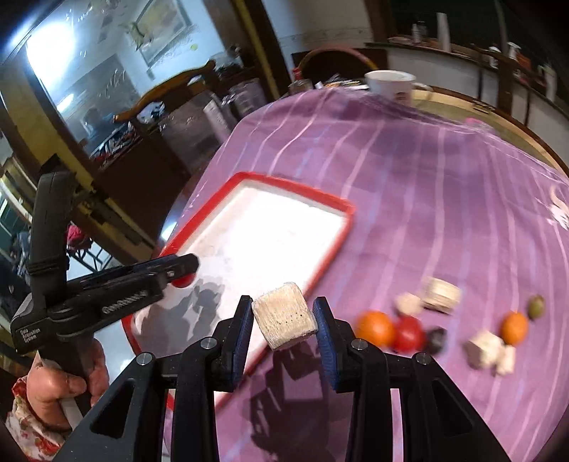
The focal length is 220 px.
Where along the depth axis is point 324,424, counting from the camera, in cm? 14.1
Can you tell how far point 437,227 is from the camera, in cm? 20.8
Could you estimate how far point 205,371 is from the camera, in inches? 2.5
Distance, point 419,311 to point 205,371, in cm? 19.5
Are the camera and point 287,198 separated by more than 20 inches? no
